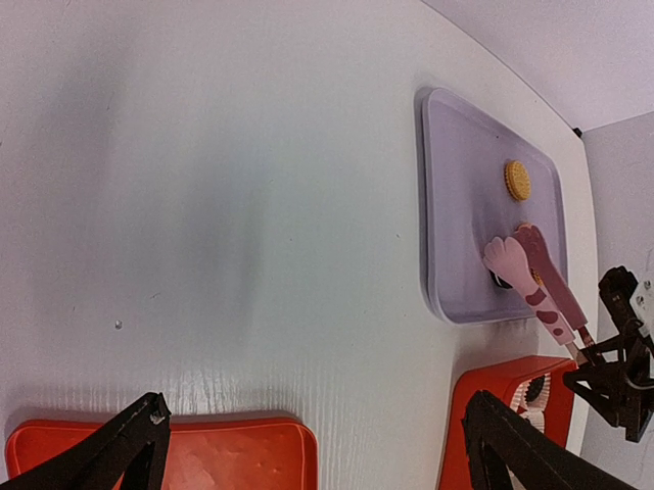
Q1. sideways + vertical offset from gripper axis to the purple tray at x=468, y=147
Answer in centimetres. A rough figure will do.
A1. It's 15 cm to the right and 3 cm up.

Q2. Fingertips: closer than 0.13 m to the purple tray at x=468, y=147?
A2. Nope

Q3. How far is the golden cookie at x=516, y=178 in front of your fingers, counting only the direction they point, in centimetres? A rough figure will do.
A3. About 29 cm, forward only.

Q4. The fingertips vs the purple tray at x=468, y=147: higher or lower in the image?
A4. The fingertips are lower in the image.

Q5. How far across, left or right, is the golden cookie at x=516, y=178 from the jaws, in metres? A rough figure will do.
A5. From here, 0.23 m to the right.

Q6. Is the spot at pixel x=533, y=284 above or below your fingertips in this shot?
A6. In the shot, the spot at pixel x=533, y=284 is above the fingertips.

